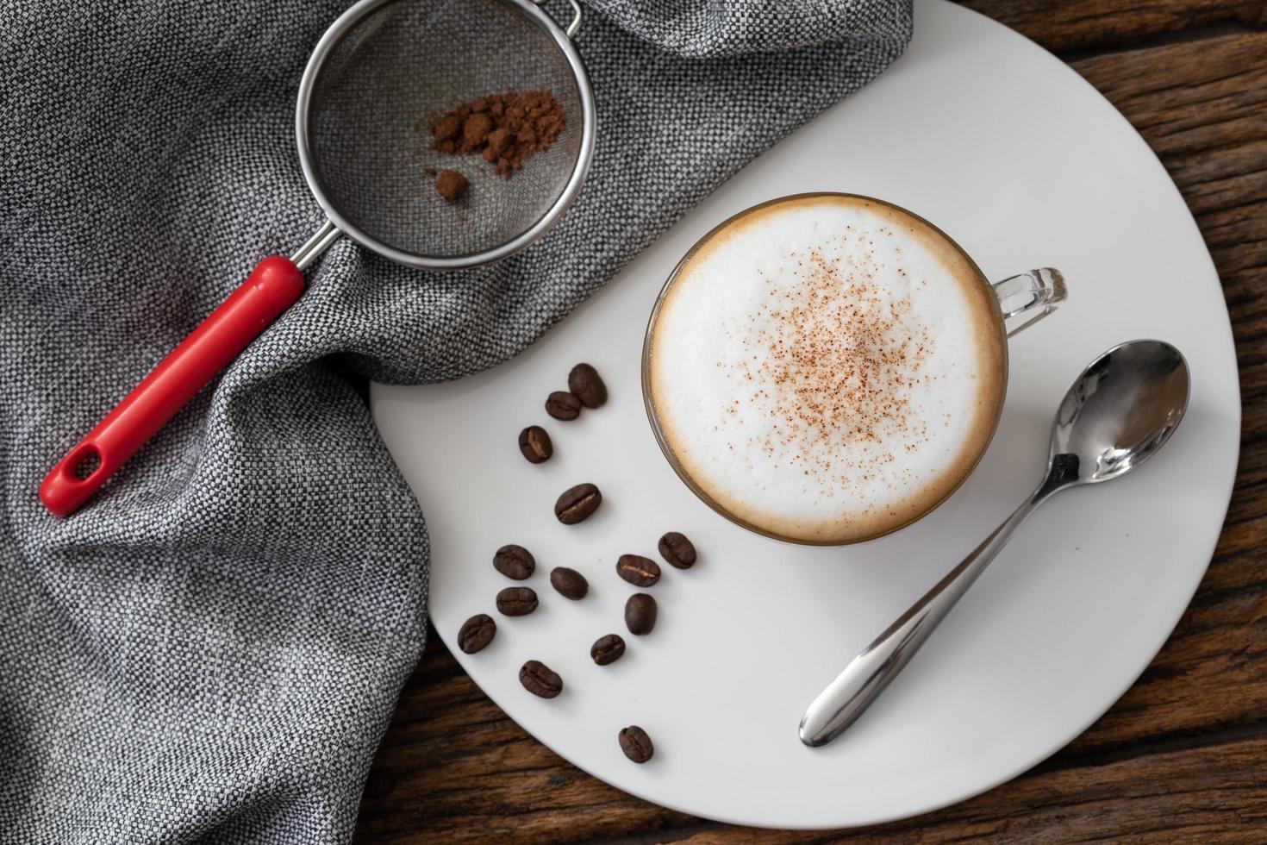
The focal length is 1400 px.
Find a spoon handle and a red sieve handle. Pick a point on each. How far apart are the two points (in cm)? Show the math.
Spoon handle: at (902, 640), depth ≈ 37.4 cm
Red sieve handle: at (174, 383), depth ≈ 36.5 cm
Gap in the image plane ≈ 20.3 cm
Depth gap = 37.4 − 36.5 = 0.9 cm
Total distance = √(gap in the image plane² + depth gap²) = √(20.3² + 0.9²) = 20.3 cm
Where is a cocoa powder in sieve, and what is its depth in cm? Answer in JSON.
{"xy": [501, 128], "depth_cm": 38.6}
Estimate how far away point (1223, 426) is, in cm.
38.0
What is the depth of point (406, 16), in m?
0.385
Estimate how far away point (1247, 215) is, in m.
0.395
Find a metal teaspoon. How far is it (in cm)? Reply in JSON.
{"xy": [1078, 455], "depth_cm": 37.8}
